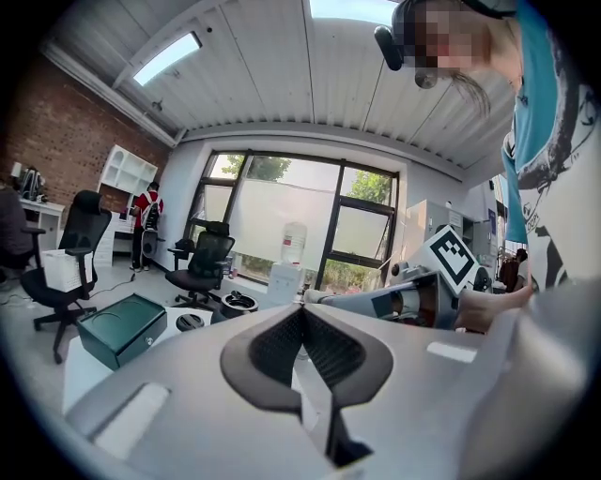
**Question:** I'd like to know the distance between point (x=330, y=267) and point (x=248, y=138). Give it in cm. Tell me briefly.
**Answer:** Straight line: 246 cm.

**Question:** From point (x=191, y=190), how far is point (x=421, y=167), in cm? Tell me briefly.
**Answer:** Close to 392 cm.

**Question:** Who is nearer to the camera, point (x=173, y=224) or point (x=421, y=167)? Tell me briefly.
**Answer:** point (x=421, y=167)

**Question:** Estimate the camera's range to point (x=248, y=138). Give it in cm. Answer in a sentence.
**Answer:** Its depth is about 200 cm.

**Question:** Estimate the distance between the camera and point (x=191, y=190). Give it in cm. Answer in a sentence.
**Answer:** It's about 218 cm away.

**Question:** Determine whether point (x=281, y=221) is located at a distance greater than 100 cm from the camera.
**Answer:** yes

